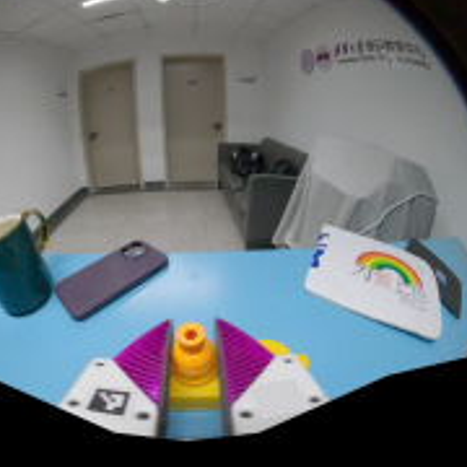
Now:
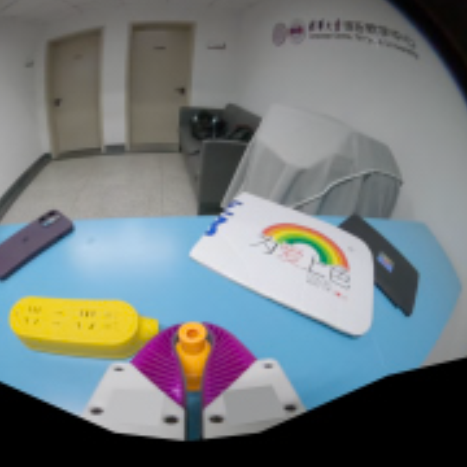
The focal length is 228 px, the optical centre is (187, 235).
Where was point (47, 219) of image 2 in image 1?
[132, 251]
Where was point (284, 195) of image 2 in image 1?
[345, 226]
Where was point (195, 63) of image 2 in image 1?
[229, 97]
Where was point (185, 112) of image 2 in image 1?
[224, 148]
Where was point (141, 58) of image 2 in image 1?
[175, 93]
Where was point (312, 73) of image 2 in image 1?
[345, 101]
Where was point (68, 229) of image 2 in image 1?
[164, 263]
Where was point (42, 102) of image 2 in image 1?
[78, 135]
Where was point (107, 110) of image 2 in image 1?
[145, 146]
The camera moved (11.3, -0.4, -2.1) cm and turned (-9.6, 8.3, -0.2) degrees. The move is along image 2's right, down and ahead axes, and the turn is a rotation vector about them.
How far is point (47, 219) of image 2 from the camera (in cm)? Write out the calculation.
In image 1: (132, 251)
Lens distortion: too large to triangulate
Depth by eye ≈ 35.2 cm
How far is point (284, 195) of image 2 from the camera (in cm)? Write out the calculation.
In image 1: (345, 226)
Lens distortion: too large to triangulate
Depth by eye ≈ 69.9 cm
